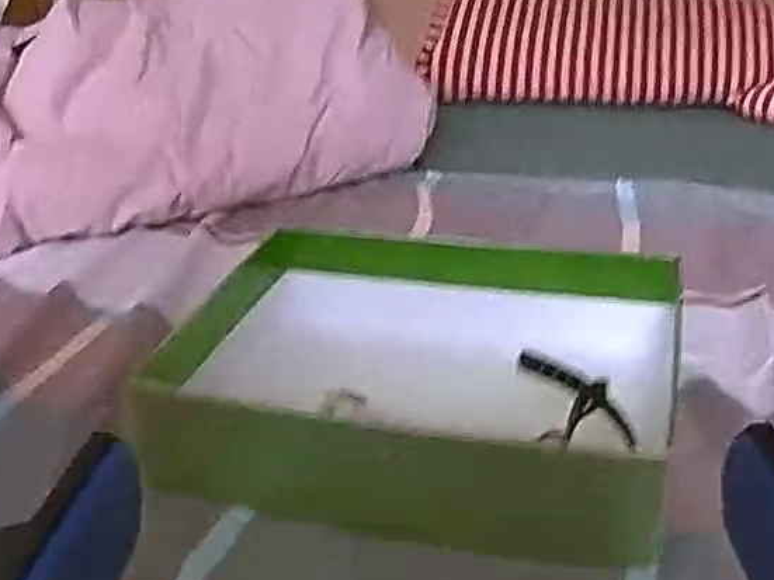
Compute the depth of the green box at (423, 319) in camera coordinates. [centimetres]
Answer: Around 57.9 centimetres.
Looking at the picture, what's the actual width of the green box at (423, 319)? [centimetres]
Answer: Maybe 30.2 centimetres.
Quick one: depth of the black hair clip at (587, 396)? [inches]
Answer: About 15.6 inches from the camera.
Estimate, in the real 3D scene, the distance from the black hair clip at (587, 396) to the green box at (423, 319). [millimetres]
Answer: Around 199 millimetres, point to point.
